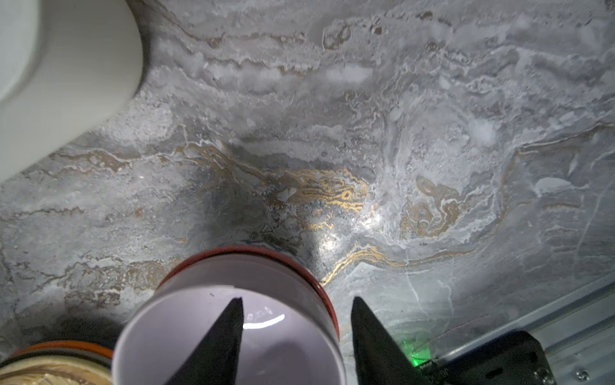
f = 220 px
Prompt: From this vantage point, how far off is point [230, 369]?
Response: It's about 0.078 m away.

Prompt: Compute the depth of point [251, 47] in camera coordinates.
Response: Depth: 0.155 m.

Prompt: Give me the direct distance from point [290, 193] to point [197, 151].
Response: I'd say 0.079 m.

